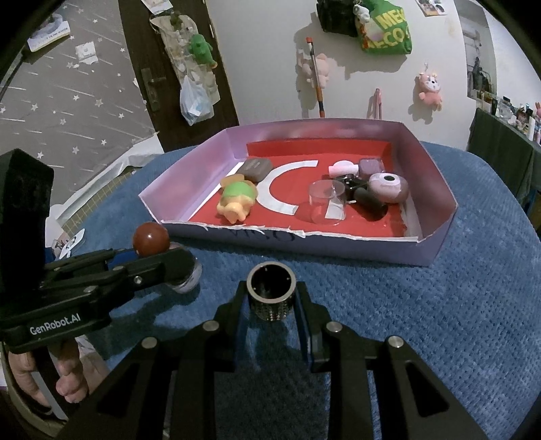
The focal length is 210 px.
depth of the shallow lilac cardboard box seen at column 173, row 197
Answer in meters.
0.268 m
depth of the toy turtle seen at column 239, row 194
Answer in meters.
0.222 m
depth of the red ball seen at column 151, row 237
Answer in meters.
0.115 m
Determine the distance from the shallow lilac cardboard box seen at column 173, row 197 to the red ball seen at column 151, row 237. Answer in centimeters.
17.3 cm
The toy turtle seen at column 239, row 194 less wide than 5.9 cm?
yep
